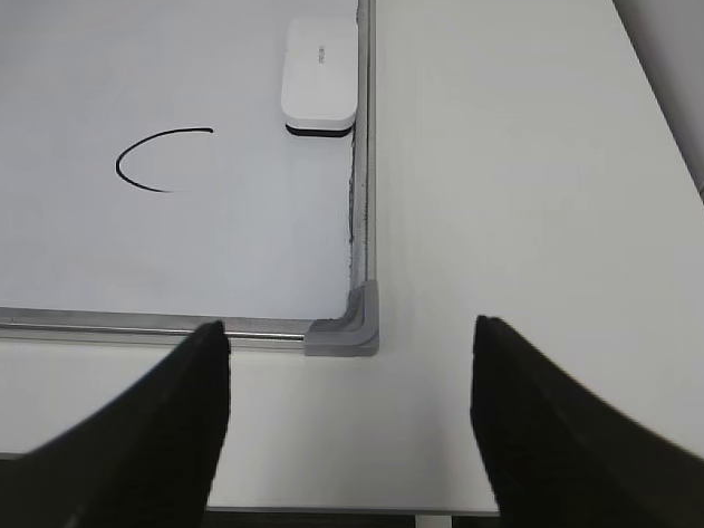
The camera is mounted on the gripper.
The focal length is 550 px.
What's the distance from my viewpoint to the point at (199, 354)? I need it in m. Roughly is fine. 0.10 metres.
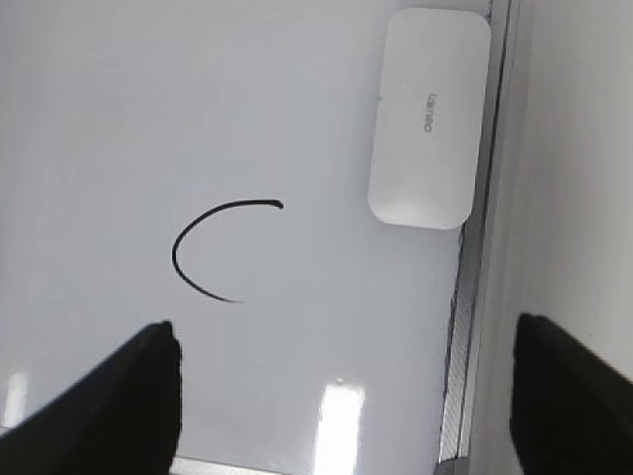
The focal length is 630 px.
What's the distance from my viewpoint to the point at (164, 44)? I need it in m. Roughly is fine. 0.42 metres.
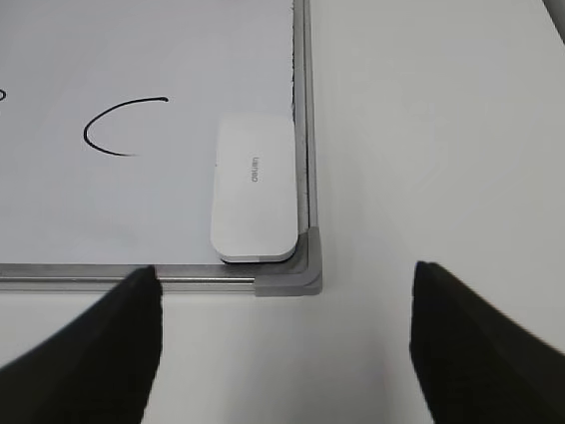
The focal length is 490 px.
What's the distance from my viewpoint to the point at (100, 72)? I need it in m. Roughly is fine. 0.47 metres.
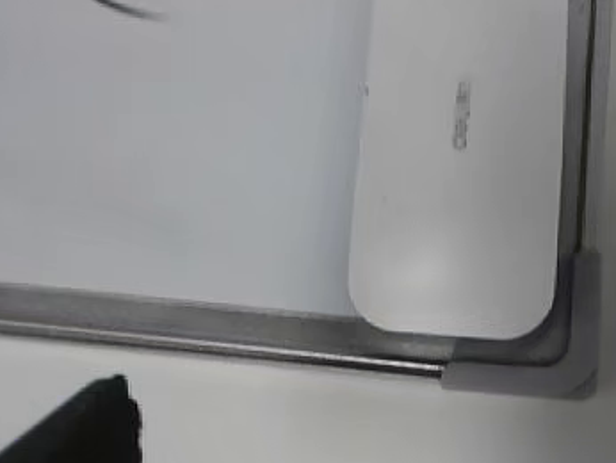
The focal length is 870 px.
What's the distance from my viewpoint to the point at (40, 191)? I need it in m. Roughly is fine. 0.31 metres.
